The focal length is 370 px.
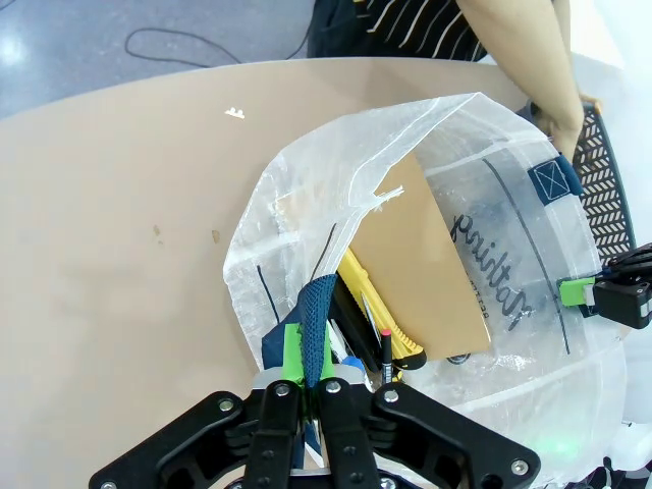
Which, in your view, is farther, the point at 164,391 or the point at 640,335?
the point at 640,335

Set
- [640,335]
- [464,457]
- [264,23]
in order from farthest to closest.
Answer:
[264,23] → [640,335] → [464,457]

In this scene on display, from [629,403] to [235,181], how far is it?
1.594m

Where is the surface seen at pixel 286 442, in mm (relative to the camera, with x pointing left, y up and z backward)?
(12, -45, -84)

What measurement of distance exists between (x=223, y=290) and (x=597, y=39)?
1.276 meters

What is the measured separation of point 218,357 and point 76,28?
1.663 meters

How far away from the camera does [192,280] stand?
1.120 ft

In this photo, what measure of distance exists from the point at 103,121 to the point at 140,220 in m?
0.122

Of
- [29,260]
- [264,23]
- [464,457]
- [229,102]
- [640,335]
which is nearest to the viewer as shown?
[464,457]

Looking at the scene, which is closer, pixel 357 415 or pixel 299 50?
pixel 357 415

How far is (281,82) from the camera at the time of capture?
1.293 ft

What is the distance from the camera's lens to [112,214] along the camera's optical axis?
12.54 inches

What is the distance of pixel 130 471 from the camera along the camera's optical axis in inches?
2.85

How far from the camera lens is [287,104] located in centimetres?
39.4

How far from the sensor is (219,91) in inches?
14.47

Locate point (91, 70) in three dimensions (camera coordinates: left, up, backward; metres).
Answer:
(0.961, 0.764, -1.094)

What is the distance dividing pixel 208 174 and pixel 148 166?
65 millimetres

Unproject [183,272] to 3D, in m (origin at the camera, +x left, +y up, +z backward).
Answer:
(0.146, -0.009, -0.339)

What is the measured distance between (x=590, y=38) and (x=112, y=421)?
138.0cm

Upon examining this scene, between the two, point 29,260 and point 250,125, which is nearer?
point 29,260

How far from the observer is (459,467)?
83 millimetres

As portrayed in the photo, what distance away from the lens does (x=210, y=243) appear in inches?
13.84

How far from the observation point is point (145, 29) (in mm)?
1178
